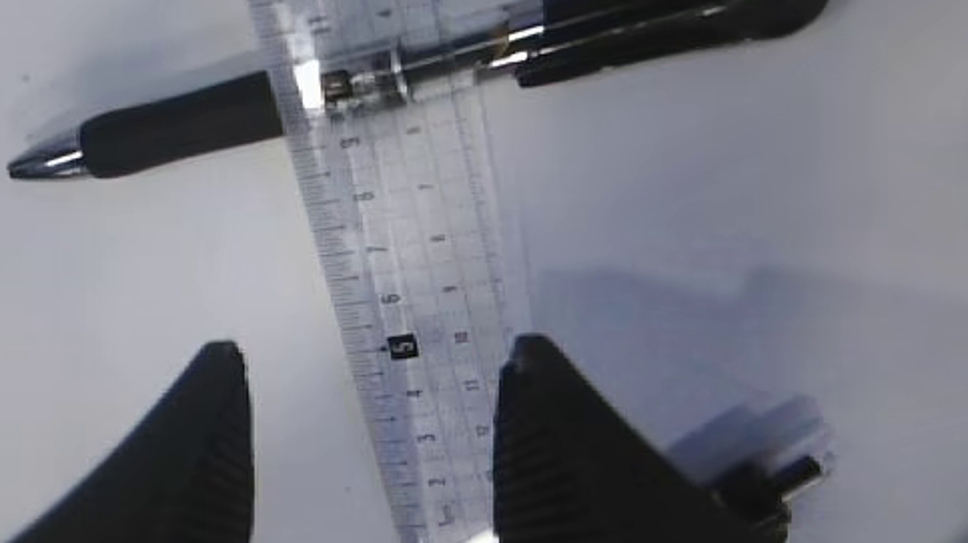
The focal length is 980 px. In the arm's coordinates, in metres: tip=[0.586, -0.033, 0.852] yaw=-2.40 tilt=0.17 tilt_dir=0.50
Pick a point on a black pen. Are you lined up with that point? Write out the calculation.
Black pen: pixel (435, 71)
Spot straight below the gripper: (410, 204)
Gap right in the picture ≈ 0.003 m
Gap up in the picture ≈ 0.023 m
Picture right, in the arm's axes = (cos(yaw), sin(yaw)) = (cos(-2.40), sin(-2.40)) = (-0.737, -0.675)
Picture up, in the arm's axes = (-sin(yaw), cos(yaw)) = (0.675, -0.737)
Move = gap right × picture right + gap up × picture up = 0.003 × (-0.737, -0.675) + 0.023 × (0.675, -0.737) = (0.013, -0.019) m
Goal = tip + move = (0.586, -0.033) + (0.013, -0.019) = (0.599, -0.052) m
Length of the move = √(0.013² + (-0.019)²) = 0.023 m
Lined up (within 0.02 m)? 0.023 ≥ 0.02, so no
